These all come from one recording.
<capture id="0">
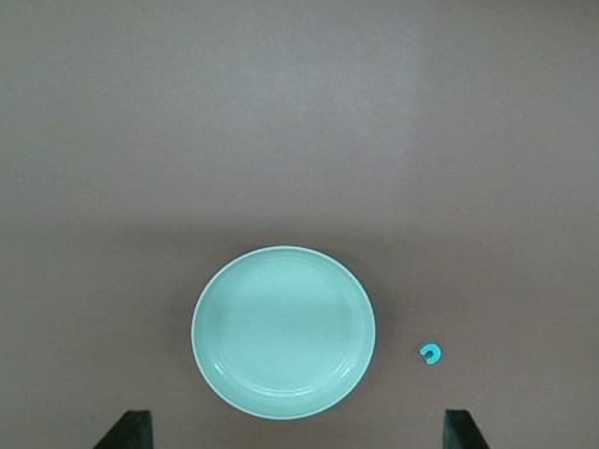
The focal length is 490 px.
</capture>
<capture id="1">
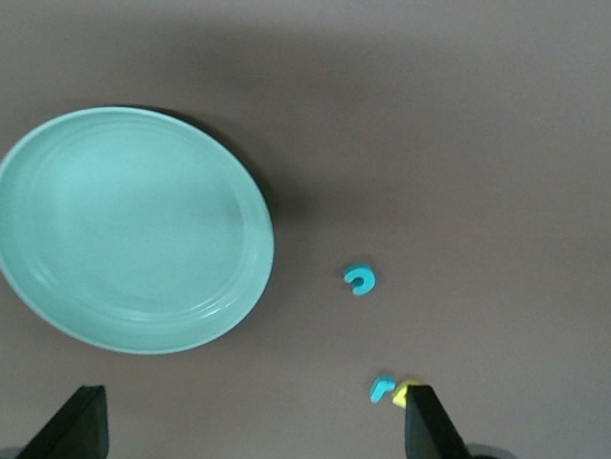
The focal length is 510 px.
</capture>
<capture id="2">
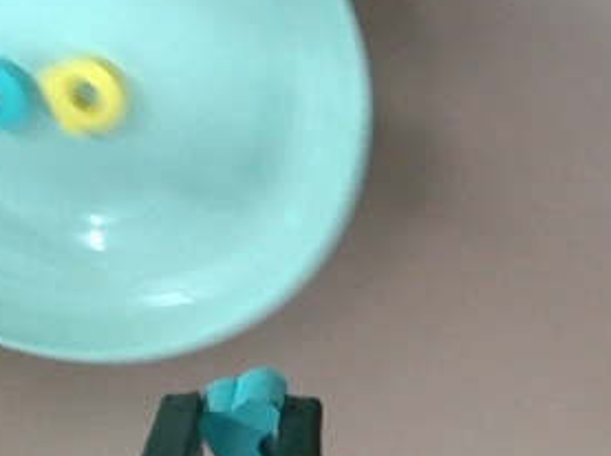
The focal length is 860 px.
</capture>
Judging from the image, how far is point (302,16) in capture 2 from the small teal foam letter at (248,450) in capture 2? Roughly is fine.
About 146 mm.
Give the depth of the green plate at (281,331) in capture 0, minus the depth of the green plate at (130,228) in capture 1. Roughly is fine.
181 mm.
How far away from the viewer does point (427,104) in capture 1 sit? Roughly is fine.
About 344 mm.
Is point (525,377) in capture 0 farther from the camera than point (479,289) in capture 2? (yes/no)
Yes.
